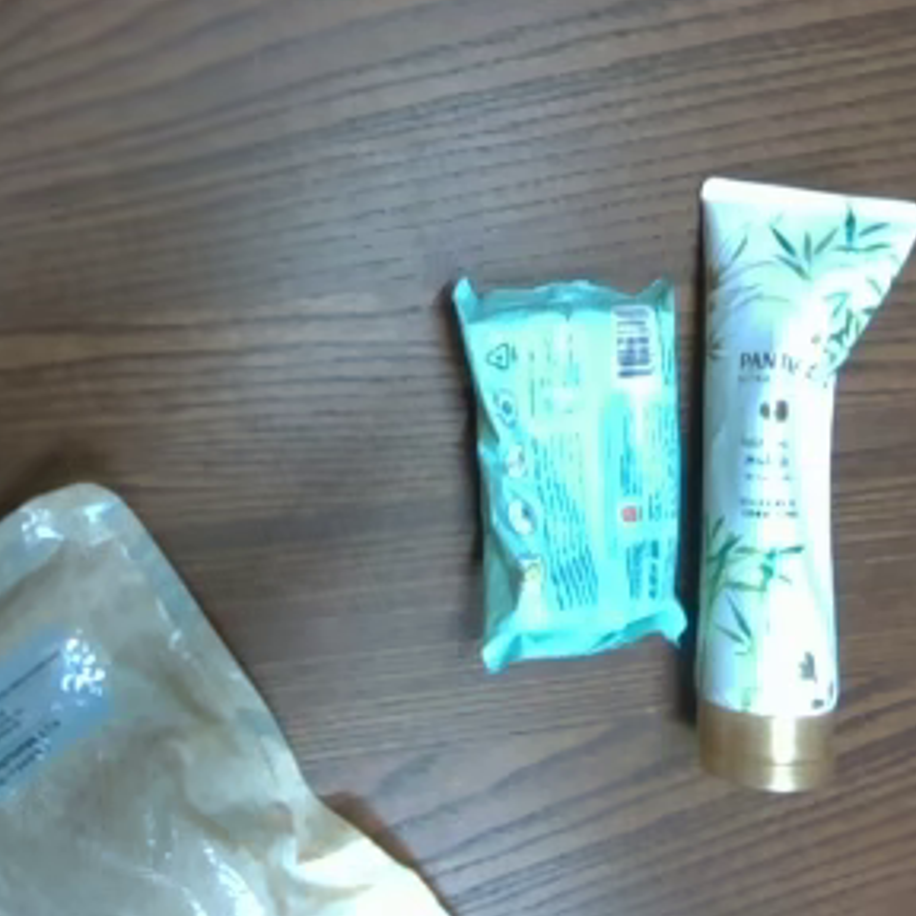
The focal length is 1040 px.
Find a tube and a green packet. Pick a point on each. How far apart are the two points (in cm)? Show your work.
Tube: pixel (809, 252), depth ~ 35.8 cm
Green packet: pixel (567, 341), depth ~ 34.7 cm
Difference in the image plane ~ 9.1 cm
Depth difference = 35.8 - 34.7 = 1.1 cm
Total distance = sqrt(difference in the image plane**2 + depth difference**2) = sqrt(9.1**2 + 1.1**2) = 9.2 cm
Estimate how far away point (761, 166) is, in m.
0.387
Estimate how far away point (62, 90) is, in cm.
33.6
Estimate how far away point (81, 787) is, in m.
0.313
